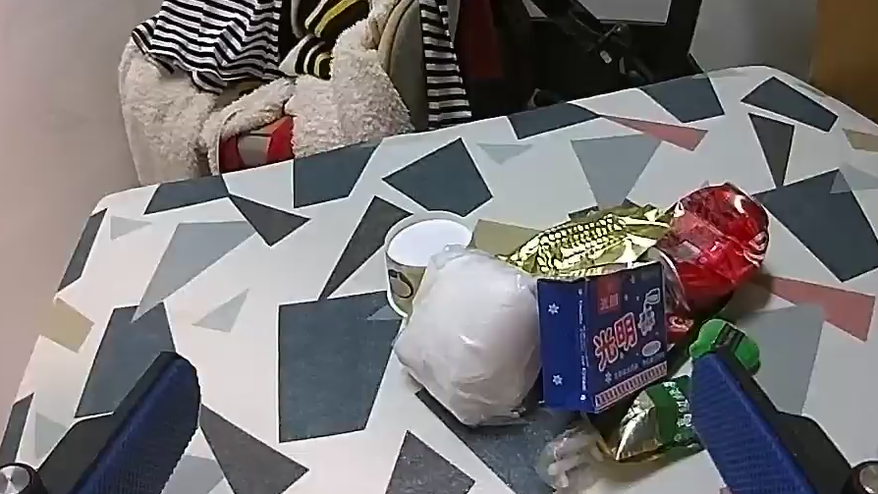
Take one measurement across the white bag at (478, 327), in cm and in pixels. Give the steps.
Physical span: about 10.0 cm
Opposite edges: (445, 406), (506, 265)
Apparent span = sqrt((506 - 445)^2 + (406 - 265)^2) = 154 px
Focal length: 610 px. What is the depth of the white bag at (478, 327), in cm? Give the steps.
Depth = focal length * physical span / apparent span = 610 * 10.0 / 154 = 39.6 cm
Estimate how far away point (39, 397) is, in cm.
43.5
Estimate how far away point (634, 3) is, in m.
1.412
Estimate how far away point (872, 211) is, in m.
0.472
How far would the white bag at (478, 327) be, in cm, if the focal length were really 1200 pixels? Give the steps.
Depth = focal length * physical span / apparent span = 1200 * 10.0 / 154 = 77.9 cm
